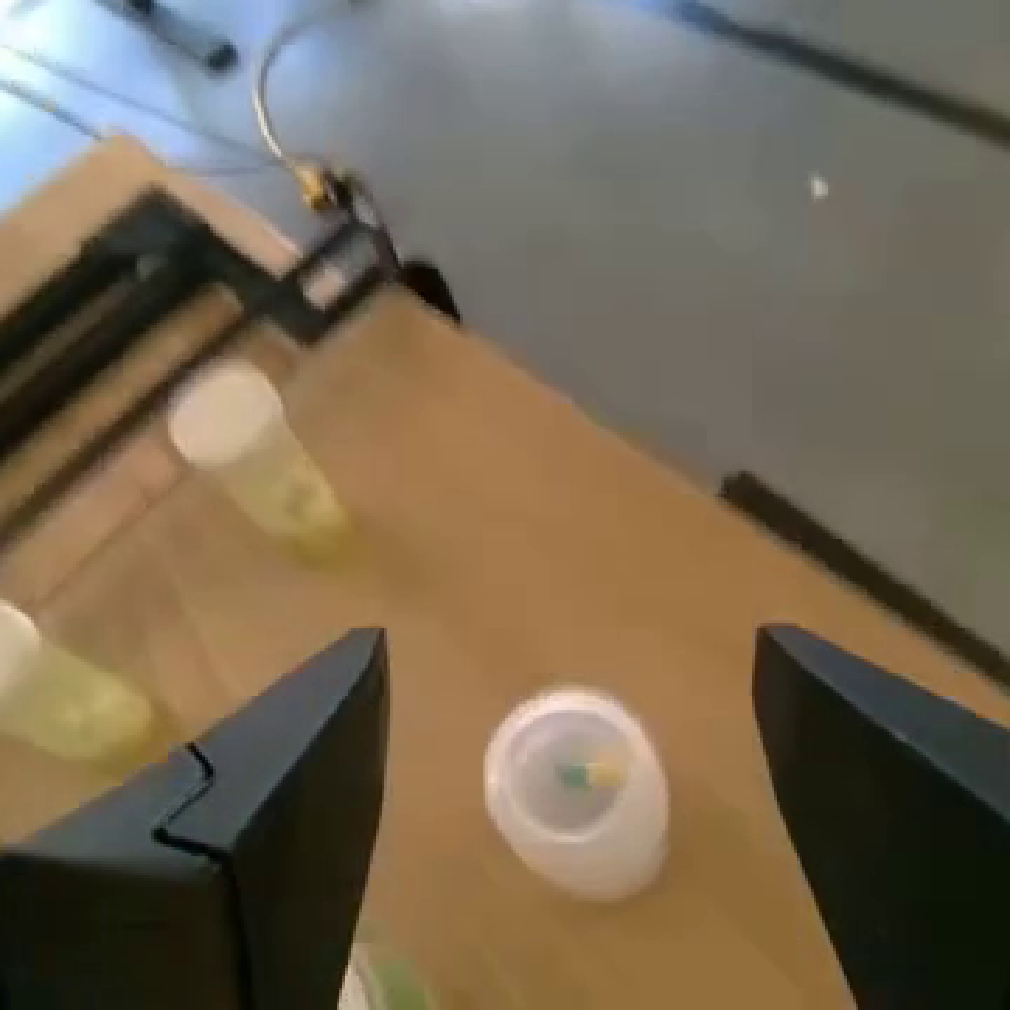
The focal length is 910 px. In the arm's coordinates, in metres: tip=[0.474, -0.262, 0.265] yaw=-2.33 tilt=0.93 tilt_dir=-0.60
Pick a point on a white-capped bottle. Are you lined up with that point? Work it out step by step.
White-capped bottle: at (573, 786)
Where the gripper would land, going straight down: (656, 854)
Gap right in the picture ≈ -0.019 m
Gap up in the picture ≈ 0.017 m
Picture right, in the arm's axes = (cos(yaw), sin(yaw)) = (cos(-2.33), sin(-2.33)) = (-0.688, -0.725)
Picture up, in the arm's axes = (-sin(yaw), cos(yaw)) = (0.725, -0.688)
Move = gap right · picture right + gap up · picture up = -0.019 · (-0.688, -0.725) + 0.017 · (0.725, -0.688) = (0.025, 0.002) m
Goal = tip + move = (0.474, -0.262) + (0.025, 0.002) = (0.499, -0.260) m
Length of the move = √(0.025² + 0.002²) = 0.025 m
Lined up (within 0.02 m)? 0.025 ≥ 0.02, so no
